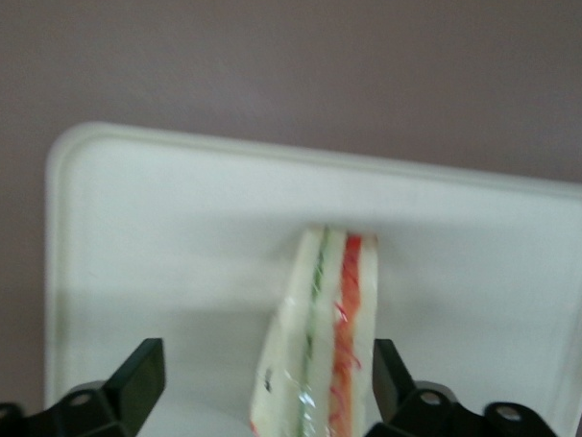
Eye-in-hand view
Input: From the camera, how far is the sandwich at (325, 348)?
Output: About 7.4 inches.
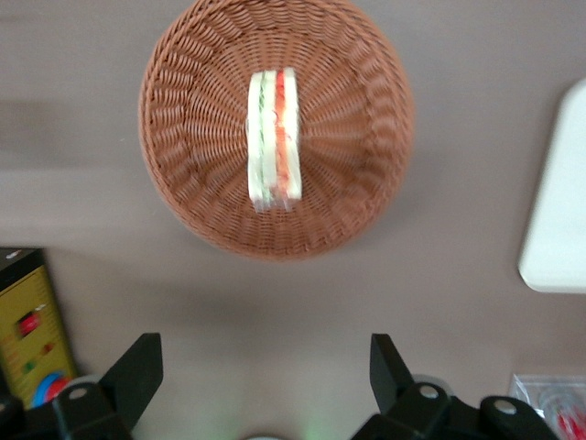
Input: From the camera, how far is the point at (482, 52)?
Output: About 15.4 inches.
